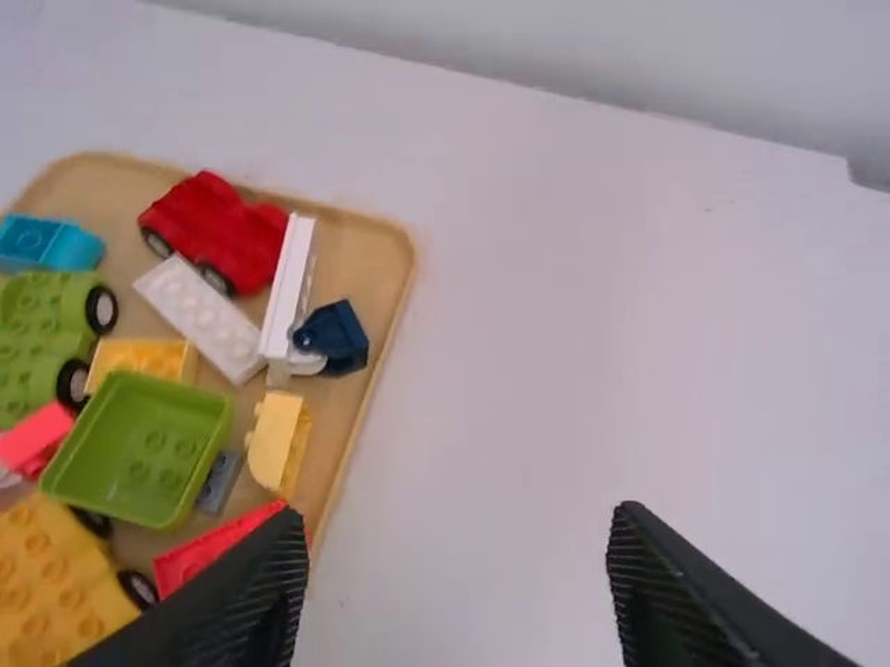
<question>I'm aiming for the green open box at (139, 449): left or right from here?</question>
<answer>left</answer>
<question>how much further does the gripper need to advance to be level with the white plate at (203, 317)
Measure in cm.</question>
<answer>22.1</answer>
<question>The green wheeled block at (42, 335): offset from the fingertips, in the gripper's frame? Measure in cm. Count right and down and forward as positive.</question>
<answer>[-22.9, 5.6, 19.6]</answer>
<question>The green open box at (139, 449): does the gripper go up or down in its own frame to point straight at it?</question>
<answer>down</answer>
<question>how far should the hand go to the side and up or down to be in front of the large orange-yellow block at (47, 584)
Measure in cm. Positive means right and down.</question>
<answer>[-18.2, 13.0]</answer>
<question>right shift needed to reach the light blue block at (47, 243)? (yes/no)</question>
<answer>No</answer>
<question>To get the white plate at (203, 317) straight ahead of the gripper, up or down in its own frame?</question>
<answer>down</answer>
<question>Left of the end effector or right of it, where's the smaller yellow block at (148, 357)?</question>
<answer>left</answer>
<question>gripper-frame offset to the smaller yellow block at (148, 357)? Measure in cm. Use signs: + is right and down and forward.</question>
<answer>[-16.9, 6.6, 19.0]</answer>
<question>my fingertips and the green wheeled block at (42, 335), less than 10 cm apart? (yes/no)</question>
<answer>No</answer>
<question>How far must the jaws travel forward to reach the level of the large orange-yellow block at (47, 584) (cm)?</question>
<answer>9.6</answer>
